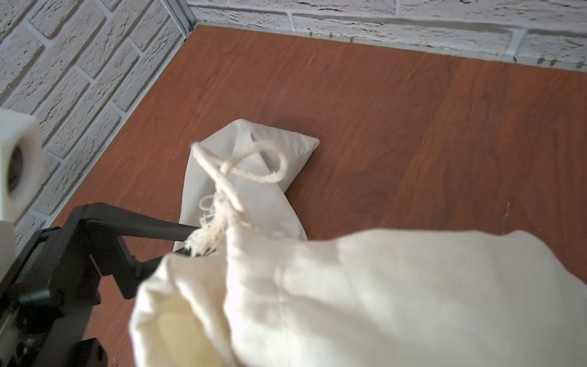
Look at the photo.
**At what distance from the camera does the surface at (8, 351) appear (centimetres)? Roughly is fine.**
9

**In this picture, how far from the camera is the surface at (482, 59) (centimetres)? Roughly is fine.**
40

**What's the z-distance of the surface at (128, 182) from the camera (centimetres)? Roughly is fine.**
49

